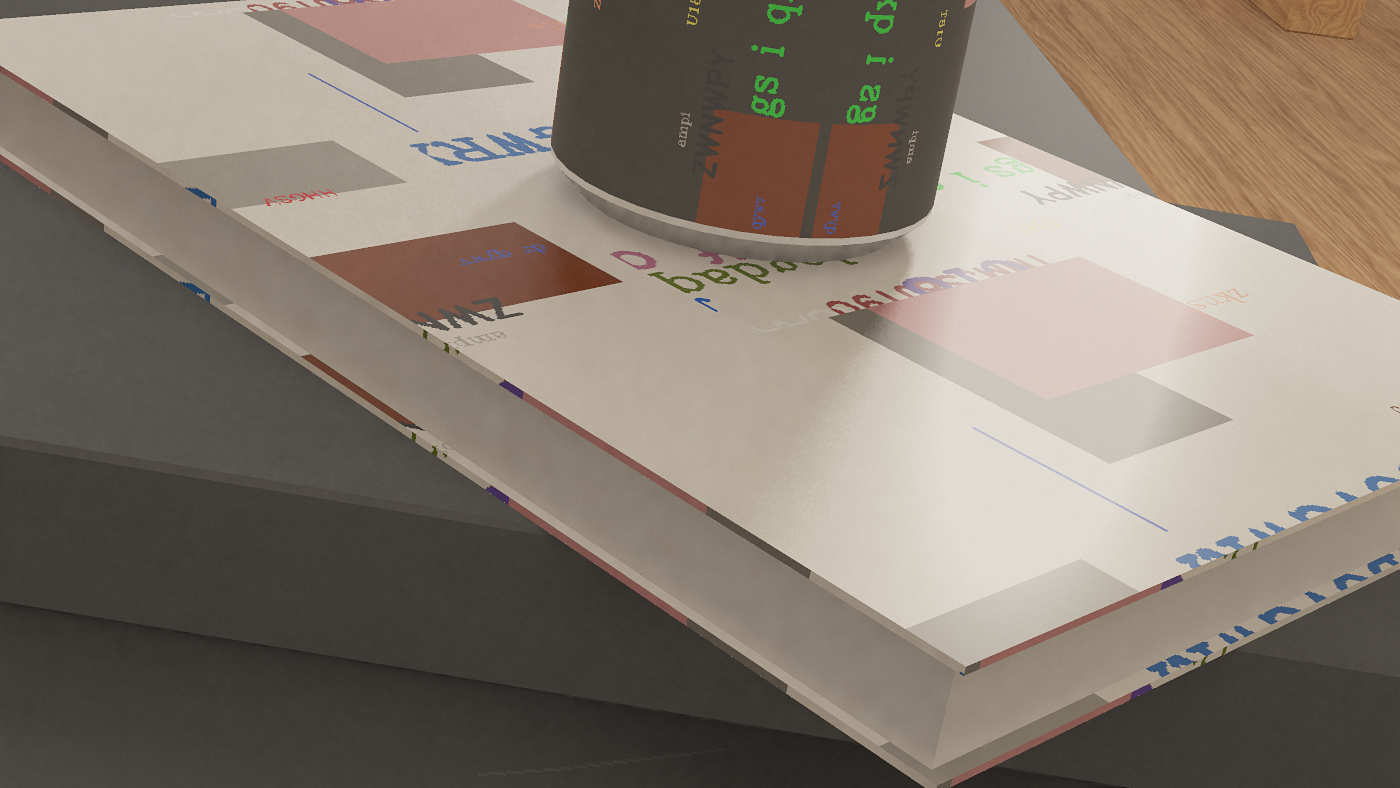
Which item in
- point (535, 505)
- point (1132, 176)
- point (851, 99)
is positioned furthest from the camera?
point (1132, 176)

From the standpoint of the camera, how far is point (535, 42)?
1.169 feet

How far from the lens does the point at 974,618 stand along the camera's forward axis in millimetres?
204

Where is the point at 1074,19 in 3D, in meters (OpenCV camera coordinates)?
(0.571, -0.571, 3.329)

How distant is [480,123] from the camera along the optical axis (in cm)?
31.4

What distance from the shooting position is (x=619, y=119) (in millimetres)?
276

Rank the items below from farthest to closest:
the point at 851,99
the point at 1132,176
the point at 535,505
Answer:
the point at 1132,176 > the point at 851,99 > the point at 535,505

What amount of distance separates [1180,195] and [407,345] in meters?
2.431

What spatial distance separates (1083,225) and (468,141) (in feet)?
0.291

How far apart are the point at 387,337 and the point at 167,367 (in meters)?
0.027

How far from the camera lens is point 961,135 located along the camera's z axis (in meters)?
0.346

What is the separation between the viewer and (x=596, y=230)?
0.282 metres

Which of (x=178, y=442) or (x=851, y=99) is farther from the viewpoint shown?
(x=851, y=99)

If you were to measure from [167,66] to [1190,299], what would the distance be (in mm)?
149

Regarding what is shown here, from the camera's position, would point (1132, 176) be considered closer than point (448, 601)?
No

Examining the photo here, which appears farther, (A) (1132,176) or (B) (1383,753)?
(A) (1132,176)

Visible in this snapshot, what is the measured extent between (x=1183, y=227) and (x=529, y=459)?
12.6 centimetres

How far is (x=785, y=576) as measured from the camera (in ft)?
0.697

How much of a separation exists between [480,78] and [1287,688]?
15.8 centimetres

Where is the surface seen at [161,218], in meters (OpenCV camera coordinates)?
(-0.070, -0.023, 0.284)

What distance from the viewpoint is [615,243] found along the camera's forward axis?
10.97 inches

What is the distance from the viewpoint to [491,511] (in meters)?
0.238

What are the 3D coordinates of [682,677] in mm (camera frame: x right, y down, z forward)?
(-2, 32, 243)
